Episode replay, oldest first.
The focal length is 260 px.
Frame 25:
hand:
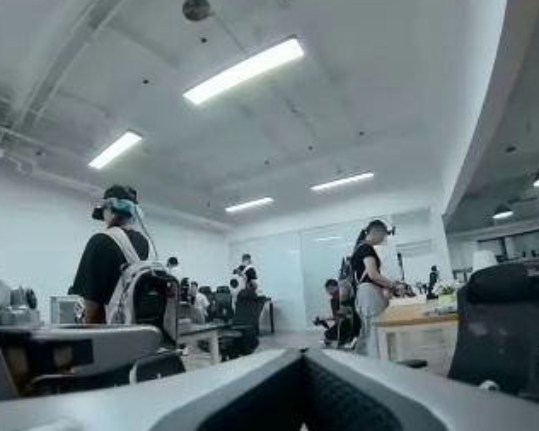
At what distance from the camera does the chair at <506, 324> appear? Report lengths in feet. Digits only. 2.6
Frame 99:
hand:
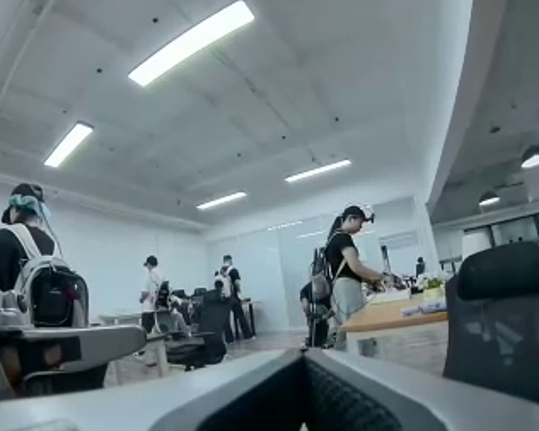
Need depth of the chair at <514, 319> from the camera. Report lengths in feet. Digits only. 1.8
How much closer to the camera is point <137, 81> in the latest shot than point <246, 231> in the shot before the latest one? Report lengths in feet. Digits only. 14.5
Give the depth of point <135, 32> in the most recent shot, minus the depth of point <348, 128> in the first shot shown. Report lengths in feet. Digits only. -6.9
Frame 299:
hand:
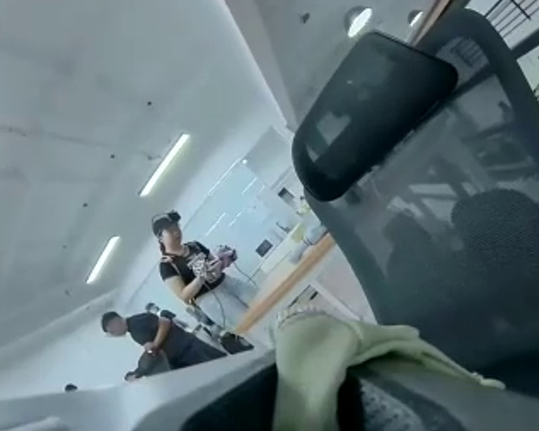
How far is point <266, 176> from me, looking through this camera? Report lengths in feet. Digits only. 16.5
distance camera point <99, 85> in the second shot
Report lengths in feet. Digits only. 10.0
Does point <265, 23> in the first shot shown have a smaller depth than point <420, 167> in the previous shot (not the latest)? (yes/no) yes
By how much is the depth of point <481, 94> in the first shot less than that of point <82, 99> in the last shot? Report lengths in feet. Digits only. 4.6
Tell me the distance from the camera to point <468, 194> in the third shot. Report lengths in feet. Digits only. 1.1
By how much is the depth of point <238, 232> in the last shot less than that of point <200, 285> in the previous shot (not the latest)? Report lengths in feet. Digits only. 4.1
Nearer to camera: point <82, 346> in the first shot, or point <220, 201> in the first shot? point <82, 346> in the first shot
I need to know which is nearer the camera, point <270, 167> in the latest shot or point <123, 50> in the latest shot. point <123, 50> in the latest shot
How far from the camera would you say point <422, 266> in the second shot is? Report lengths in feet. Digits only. 14.7
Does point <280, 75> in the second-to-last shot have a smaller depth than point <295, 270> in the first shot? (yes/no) yes
